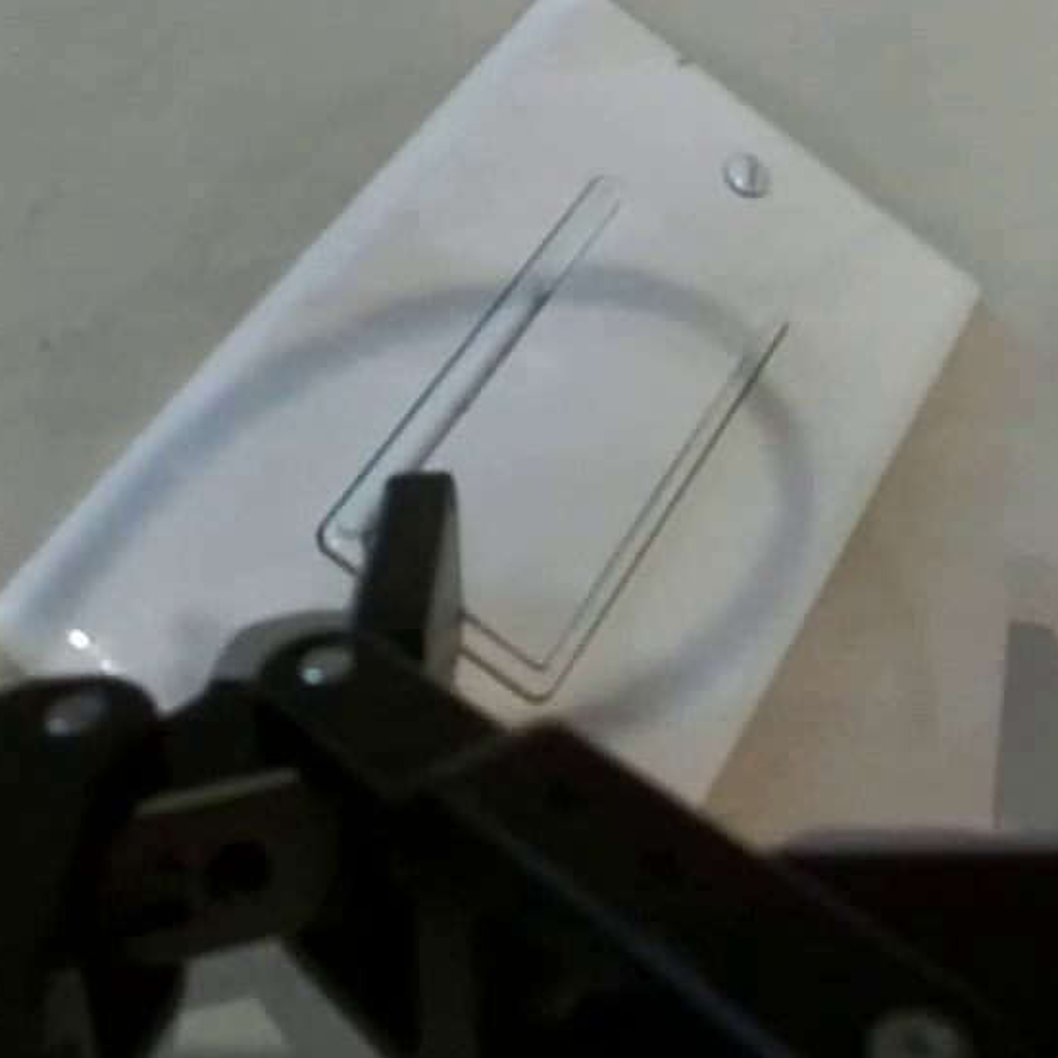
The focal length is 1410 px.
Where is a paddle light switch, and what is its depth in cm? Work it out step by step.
Location: (595, 420)
Edges: (267, 294), (766, 686)
Apparent span = √((766 - 267)² + (686 - 294)²) = 635 px
Actual span ≈ 8.1 cm
Distance from the camera = focal length × actual span / apparent span = 1410 × 8.1 / 635 = 18.0 cm
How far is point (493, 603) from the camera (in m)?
0.170
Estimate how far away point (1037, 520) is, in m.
0.208
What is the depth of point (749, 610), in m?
0.182
